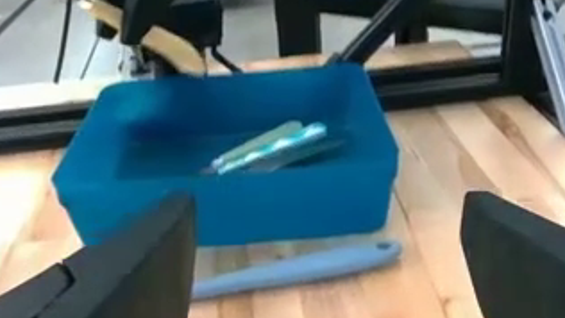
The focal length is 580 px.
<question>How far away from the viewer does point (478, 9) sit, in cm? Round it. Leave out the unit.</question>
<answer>75</answer>
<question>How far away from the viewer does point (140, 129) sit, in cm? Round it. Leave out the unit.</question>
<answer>59</answer>
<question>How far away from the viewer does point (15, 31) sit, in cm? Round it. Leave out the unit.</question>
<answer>362</answer>
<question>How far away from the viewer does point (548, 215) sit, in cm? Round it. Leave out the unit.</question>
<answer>45</answer>
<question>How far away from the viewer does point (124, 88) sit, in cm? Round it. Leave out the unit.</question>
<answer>56</answer>
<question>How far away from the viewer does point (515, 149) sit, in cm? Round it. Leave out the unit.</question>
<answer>54</answer>
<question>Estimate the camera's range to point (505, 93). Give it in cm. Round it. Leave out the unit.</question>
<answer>63</answer>
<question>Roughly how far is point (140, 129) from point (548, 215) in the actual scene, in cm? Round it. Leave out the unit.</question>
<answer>38</answer>
